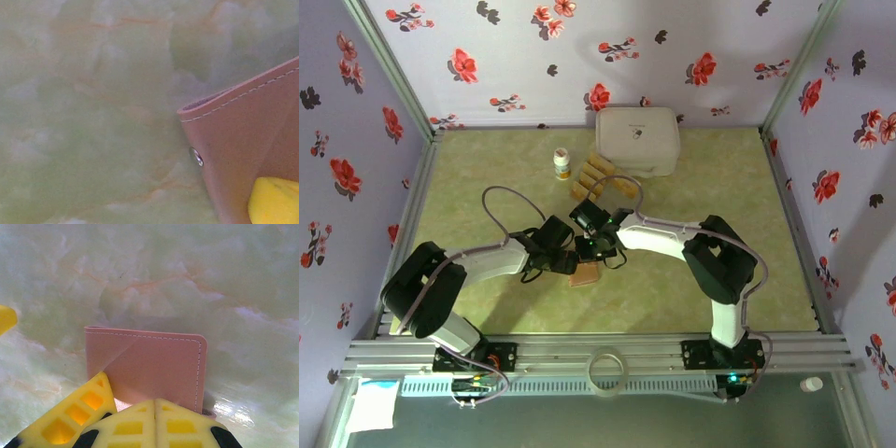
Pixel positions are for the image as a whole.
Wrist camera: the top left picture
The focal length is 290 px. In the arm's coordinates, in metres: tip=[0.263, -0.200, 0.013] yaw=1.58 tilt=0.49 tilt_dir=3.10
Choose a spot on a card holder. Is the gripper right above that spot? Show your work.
Card holder: at (280, 126)
Spot straight below the gripper: (121, 170)
Gap right in the picture ≈ 0.048 m
Gap up in the picture ≈ 0.017 m
Picture right, in the arm's axes = (cos(yaw), sin(yaw)) = (cos(1.58), sin(1.58)) = (-0.009, 1.000)
Picture up, in the arm's axes = (-sin(yaw), cos(yaw)) = (-1.000, -0.009)
Move = gap right × picture right + gap up × picture up = 0.048 × (-0.009, 1.000) + 0.017 × (-1.000, -0.009) = (-0.017, 0.048) m
New position = tip + move = (0.263, -0.200) + (-0.017, 0.048) = (0.246, -0.152) m
Length of the move = √((-0.017)² + 0.048²) = 0.051 m
Lined up (within 0.02 m)? 0.051 ≥ 0.02, so no
